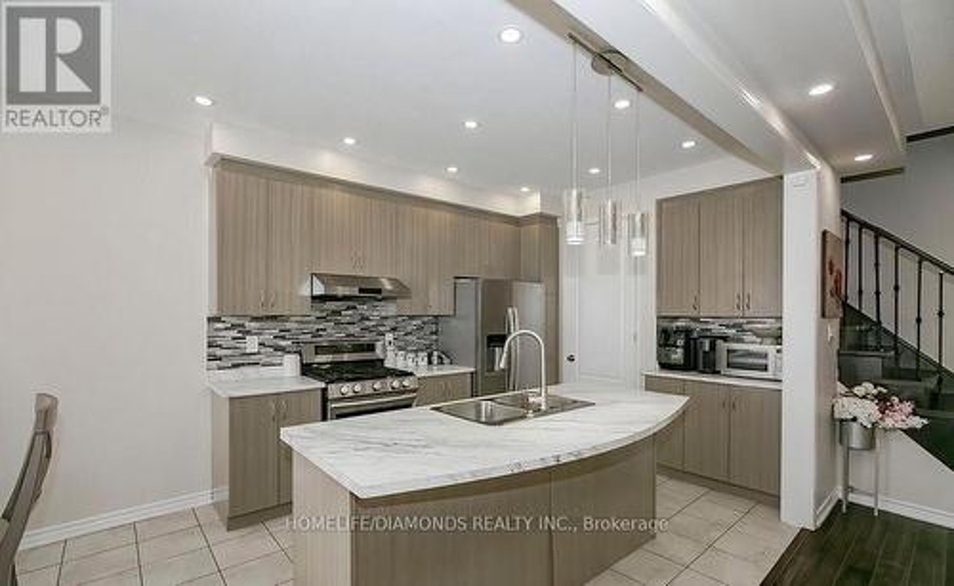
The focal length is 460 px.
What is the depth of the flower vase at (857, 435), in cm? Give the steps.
Opposite edges: (839, 435), (875, 435)
True size ≈ 26.0 cm
Size in pixels = 875 - 839 = 36 px
Depth = focal length * true size / size in pixels = 460 * 26.0 / 36 = 332.2 cm
